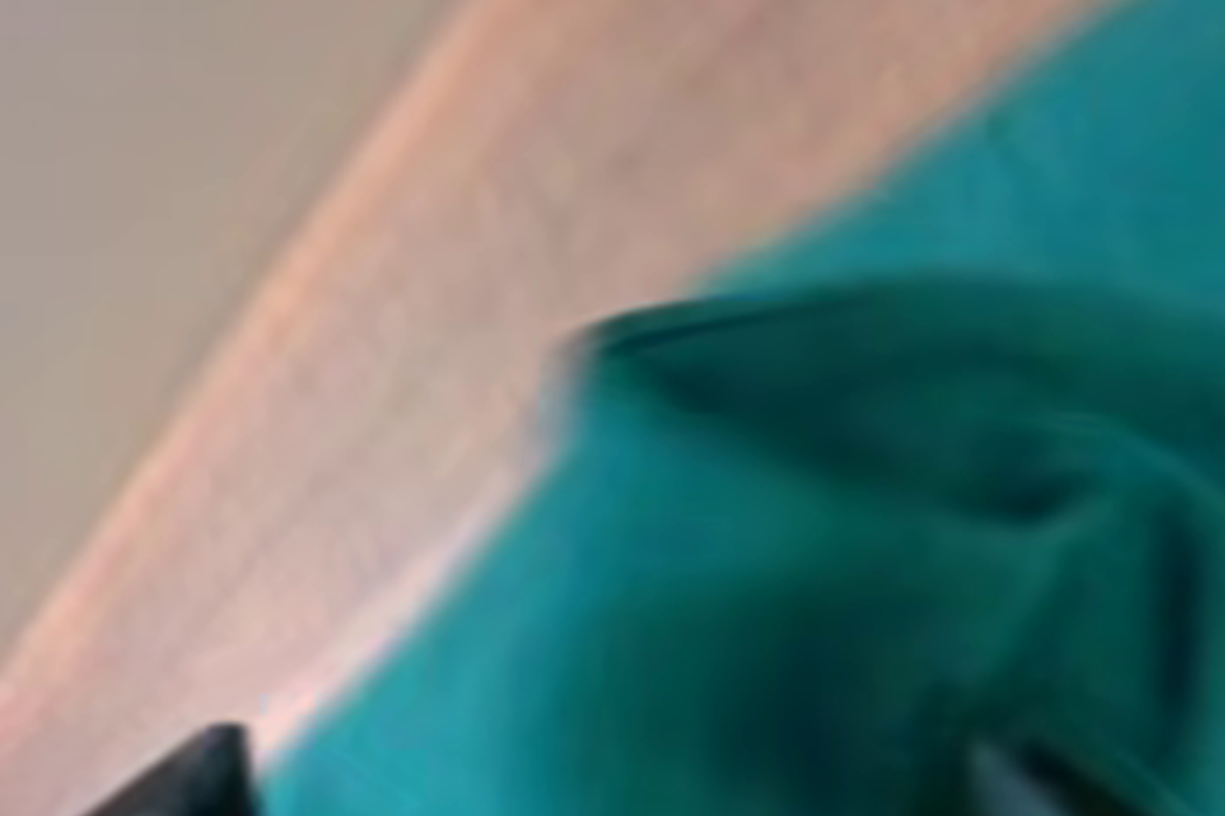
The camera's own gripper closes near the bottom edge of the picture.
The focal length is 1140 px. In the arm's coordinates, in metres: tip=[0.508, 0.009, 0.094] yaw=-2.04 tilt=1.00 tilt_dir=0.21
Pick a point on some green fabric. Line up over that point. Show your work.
Green fabric: pixel (1198, 457)
Where the gripper would land: (1115, 754)
Error right in the picture: about 0.017 m
Error up in the picture: about 0.040 m
Picture right, in the arm's axes = (cos(yaw), sin(yaw)) = (cos(-2.04), sin(-2.04)) = (-0.452, -0.892)
Picture up, in the arm's axes = (-sin(yaw), cos(yaw)) = (0.892, -0.452)
Move = error right * picture right + error up * picture up = 0.017 * (-0.452, -0.892) + 0.040 * (0.892, -0.452) = (0.028, -0.033) m
Goal = tip + move = (0.508, 0.009) + (0.028, -0.033) = (0.536, -0.024) m
Length of the move = sqrt(0.028^2 + (-0.033)^2) = 0.043 m
Lined up to begin with (within 0.02 m)? 0.043 >= 0.02, so no
